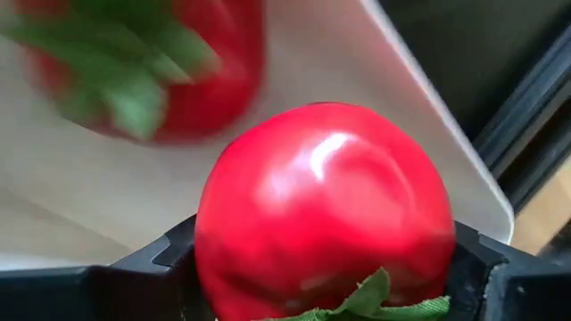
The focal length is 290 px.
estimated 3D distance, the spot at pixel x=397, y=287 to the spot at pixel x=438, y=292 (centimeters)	1.5
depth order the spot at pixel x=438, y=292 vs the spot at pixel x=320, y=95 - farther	spot at pixel x=320, y=95
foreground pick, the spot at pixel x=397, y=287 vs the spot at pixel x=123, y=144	spot at pixel x=397, y=287
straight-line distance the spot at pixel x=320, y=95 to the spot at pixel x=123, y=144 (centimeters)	10.0
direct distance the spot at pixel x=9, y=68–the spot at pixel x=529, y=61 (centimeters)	28.6
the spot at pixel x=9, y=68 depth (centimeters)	10.9
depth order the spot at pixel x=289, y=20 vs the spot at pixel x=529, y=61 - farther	spot at pixel x=529, y=61
